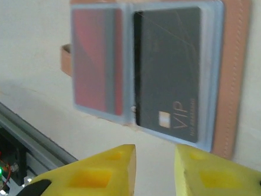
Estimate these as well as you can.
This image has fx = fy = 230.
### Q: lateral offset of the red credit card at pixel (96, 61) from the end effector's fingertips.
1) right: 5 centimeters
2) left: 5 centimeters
2) left: 5 centimeters

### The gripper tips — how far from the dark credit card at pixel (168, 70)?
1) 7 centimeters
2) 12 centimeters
1) 7 centimeters

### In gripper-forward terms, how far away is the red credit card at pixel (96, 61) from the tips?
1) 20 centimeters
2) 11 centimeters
2) 11 centimeters

